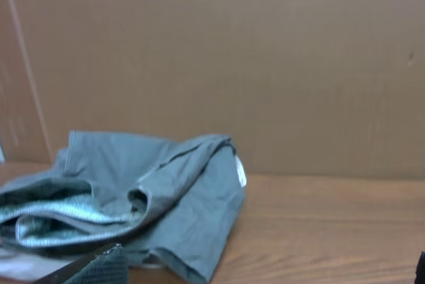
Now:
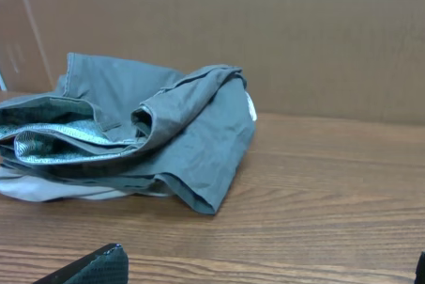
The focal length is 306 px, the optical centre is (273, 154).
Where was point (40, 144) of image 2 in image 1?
[40, 224]
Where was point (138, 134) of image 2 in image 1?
[133, 209]
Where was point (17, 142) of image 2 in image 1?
[18, 225]
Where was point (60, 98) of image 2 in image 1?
[61, 178]
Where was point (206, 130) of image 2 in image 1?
[198, 201]
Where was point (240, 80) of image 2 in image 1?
[230, 148]
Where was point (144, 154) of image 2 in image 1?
[140, 229]
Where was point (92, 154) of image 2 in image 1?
[89, 233]
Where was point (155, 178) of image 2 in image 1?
[149, 253]
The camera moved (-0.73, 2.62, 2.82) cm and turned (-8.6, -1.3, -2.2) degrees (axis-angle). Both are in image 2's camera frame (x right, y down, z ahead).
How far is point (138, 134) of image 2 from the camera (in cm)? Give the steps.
Same point in image 1: (133, 209)
Lens distortion: small
Corrected for the turn = (133, 209) rotated by (8.6, 1.3, 2.2) degrees = (142, 157)
Disparity in y = 157 − 134 = 23 px
Pixels from centre = 157 − 154 = 3 px
Depth = (focal length × move down − pixels from centre × move ahead) / disparity = (306 × 2.62 − 3 × 2.82) / 23 = (801.72 − 8.46) / 23 = 793.26 / 23 = 34.5 cm
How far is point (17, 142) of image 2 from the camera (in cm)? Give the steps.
Same point in image 1: (18, 225)
Lens distortion: too large to triangulate
Estimated depth ≈ 28.9 cm
